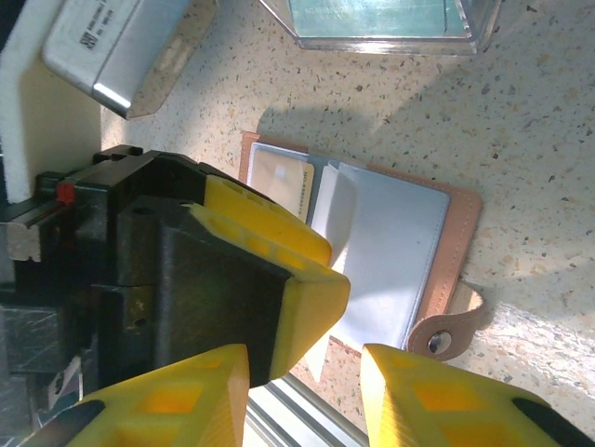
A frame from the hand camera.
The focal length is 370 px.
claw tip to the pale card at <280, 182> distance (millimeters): 142
